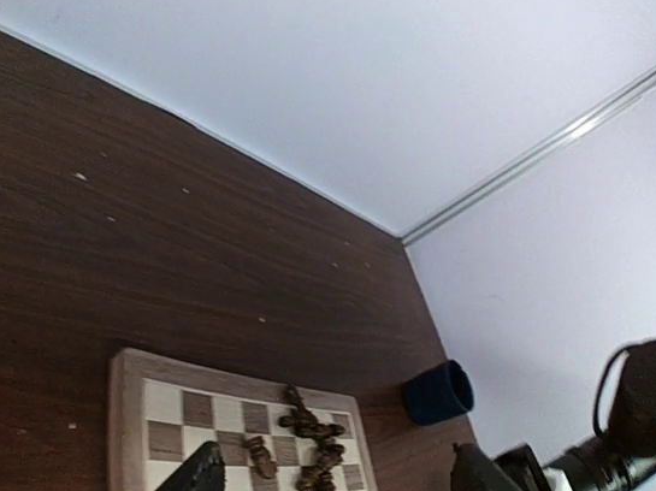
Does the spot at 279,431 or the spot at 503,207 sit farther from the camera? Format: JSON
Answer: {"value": "spot at 503,207"}
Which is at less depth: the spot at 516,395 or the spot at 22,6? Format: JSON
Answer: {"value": "spot at 22,6"}
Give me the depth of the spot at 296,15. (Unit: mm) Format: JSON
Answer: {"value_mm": 475}
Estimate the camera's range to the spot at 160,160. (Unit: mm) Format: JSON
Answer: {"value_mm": 456}
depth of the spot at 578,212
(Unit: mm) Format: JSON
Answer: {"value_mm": 772}
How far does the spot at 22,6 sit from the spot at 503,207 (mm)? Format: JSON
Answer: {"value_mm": 982}
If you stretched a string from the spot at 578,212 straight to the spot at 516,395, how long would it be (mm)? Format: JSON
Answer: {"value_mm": 417}
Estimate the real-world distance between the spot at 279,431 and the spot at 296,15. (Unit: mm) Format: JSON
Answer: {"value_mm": 492}
